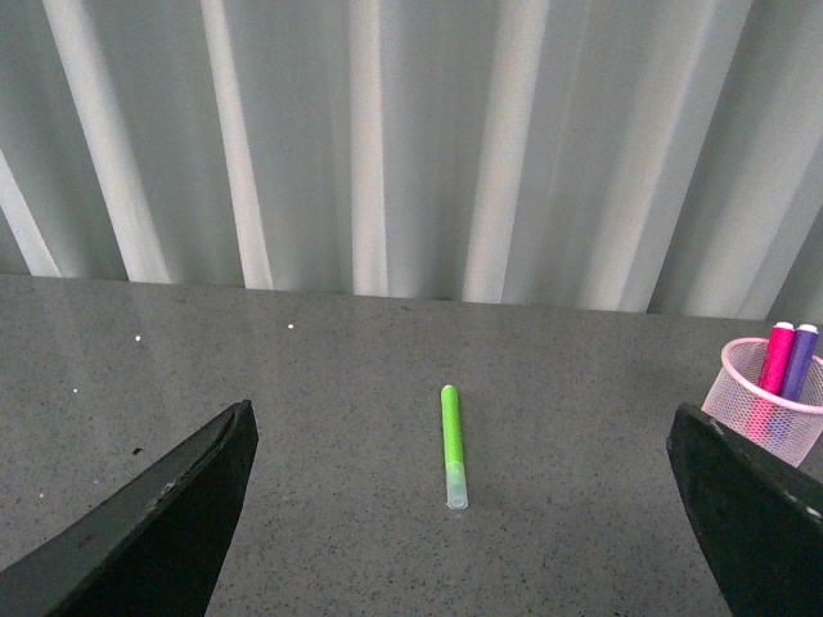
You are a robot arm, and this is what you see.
Projected onto the approach axis, the distance from the fingertips to the green marker at pixel (453, 442) comes to 25.3 cm.
For the fingers to point right at the green marker at pixel (453, 442), the wrist-cam view says move down.
